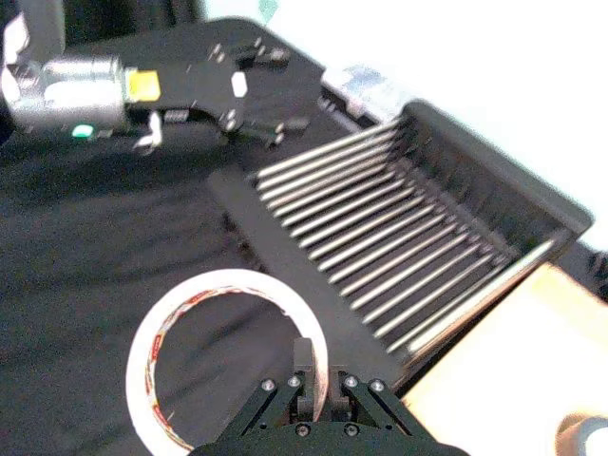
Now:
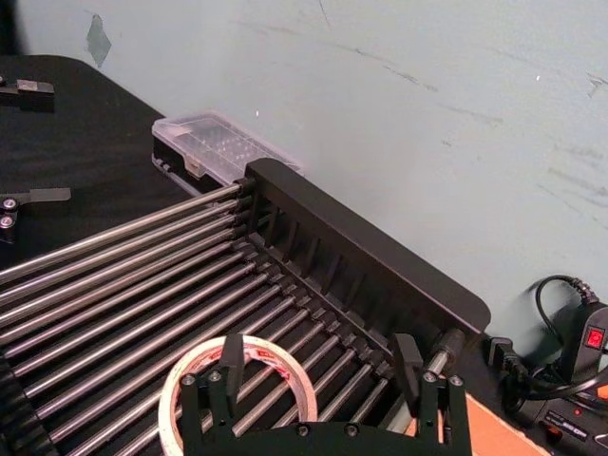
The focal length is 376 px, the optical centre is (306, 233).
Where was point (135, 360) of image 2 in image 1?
[329, 234]
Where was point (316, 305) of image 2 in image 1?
[450, 212]
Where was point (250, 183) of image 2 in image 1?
[405, 120]
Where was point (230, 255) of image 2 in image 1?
[384, 174]
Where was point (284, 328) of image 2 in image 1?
[422, 227]
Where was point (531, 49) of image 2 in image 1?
out of view
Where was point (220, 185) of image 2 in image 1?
[376, 122]
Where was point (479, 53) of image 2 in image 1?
out of view
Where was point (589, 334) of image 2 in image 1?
out of view
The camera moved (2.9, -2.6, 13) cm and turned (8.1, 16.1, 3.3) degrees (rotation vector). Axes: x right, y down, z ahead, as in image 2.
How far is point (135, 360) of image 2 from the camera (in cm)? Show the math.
Match in image 1: (329, 234)
Lens distortion: small
Without the rotation = (329, 234) rotated by (-8.1, -16.1, -3.3) degrees = (223, 290)
Parallax in x = 223 - 135 = 88 px
Pixels from centre = 223 - 306 = -83 px
Depth = (focal length × move right - pixels from centre × move ahead) / parallax = (376 × 2.9 - (-83) × 13) / 88 = (1090.4 - (-1079)) / 88 = 2169.4 / 88 = 24.7 cm
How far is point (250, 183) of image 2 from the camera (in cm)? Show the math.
Match in image 1: (405, 120)
Lens distortion: small
Without the rotation = (405, 120) rotated by (-8.1, -16.1, -3.3) degrees = (291, 177)
Parallax in x = 291 - 250 = 41 px
Pixels from centre = 291 - 306 = -15 px
Depth = (focal length × move right - pixels from centre × move ahead) / parallax = (376 × 2.9 - (-15) × 13) / 41 = (1090.4 - (-195)) / 41 = 1285.4 / 41 = 31.4 cm
